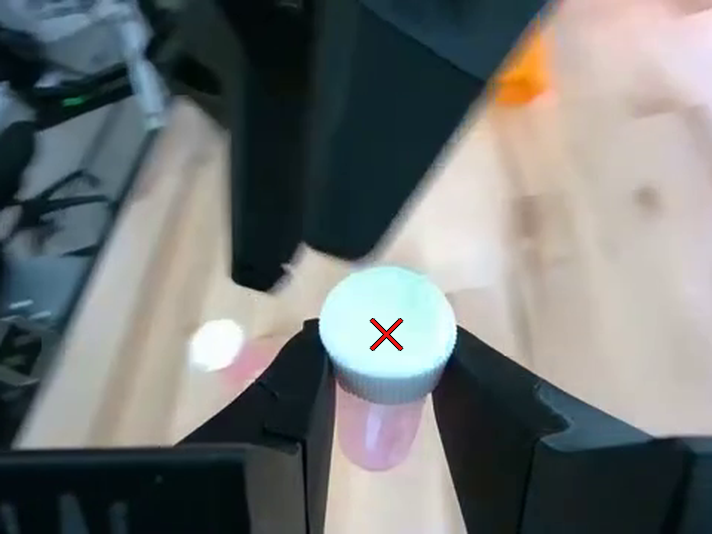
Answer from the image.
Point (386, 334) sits 0.022 meters from the gripper's fingertips.
